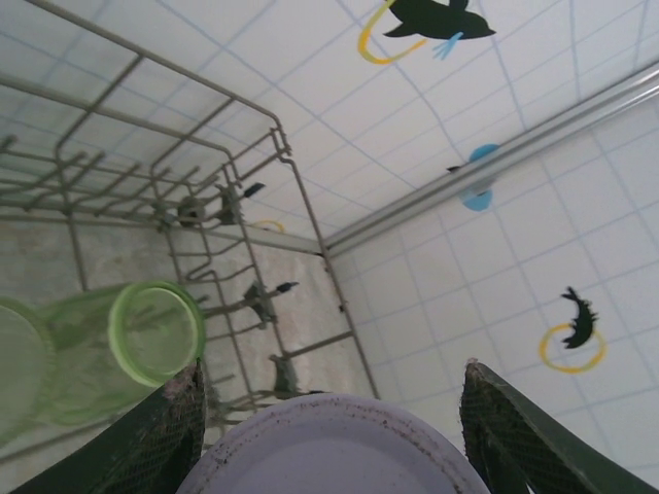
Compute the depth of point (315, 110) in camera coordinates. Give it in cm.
41.4
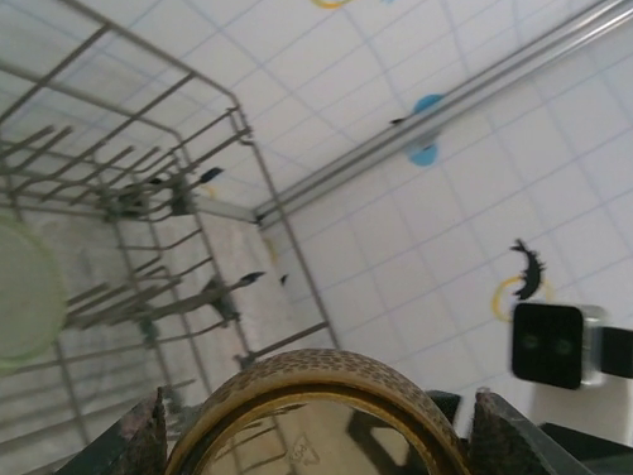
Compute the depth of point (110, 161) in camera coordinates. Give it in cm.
47.5
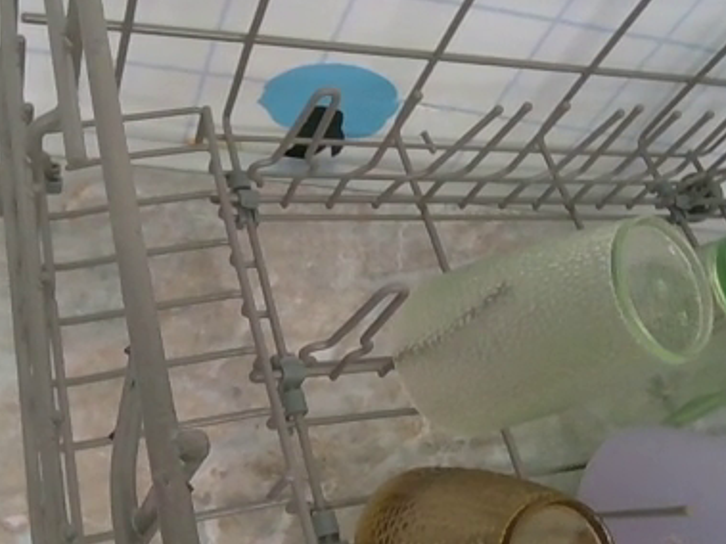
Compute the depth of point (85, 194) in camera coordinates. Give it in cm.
40.2
